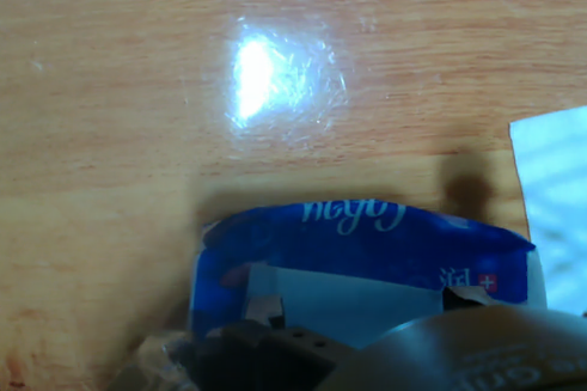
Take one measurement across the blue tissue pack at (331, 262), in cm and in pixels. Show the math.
Actual size ≈ 13.4 cm
Edges: (194, 276), (532, 244)
Size in pixels = √((532 - 194)² + (276 - 244)²) = 340 px
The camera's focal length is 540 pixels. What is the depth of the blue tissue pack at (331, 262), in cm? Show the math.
Distance = focal length · actual size / size in pixels = 540 · 13.4 / 340 = 21.3 cm
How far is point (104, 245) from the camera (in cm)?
25.2
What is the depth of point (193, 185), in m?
0.25
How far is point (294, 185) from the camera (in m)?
0.25
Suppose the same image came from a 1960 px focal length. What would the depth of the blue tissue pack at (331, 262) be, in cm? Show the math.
Distance = focal length · actual size / size in pixels = 1960 · 13.4 / 340 = 77.2 cm
